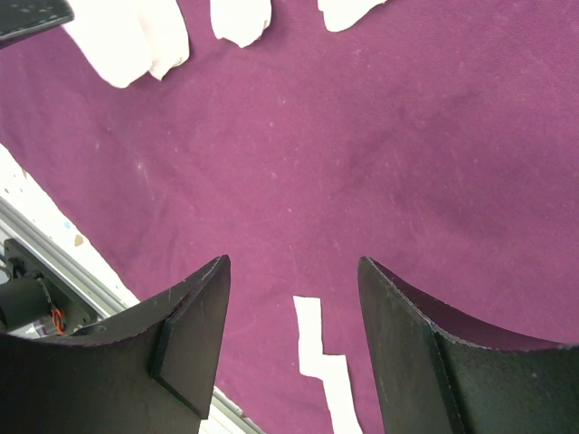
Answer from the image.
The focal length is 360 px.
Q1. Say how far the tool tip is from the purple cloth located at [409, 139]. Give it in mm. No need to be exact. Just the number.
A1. 117

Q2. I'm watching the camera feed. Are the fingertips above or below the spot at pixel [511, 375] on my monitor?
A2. above

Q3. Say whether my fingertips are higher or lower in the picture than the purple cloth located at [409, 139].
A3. lower

